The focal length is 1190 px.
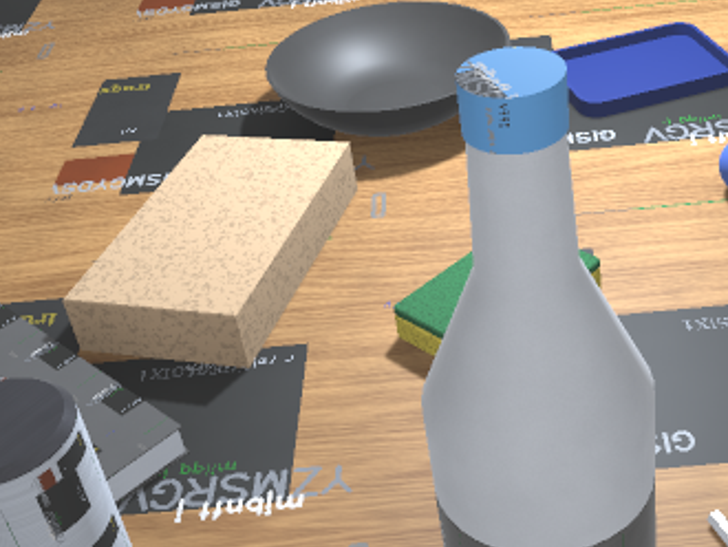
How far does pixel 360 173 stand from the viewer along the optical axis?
87.8 centimetres

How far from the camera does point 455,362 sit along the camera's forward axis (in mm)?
363

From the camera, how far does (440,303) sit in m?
0.696

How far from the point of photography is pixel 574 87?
0.932 m

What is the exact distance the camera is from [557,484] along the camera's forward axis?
356 millimetres

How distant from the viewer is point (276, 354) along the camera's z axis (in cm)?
72.0

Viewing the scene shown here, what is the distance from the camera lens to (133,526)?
623 millimetres

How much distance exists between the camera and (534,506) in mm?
362
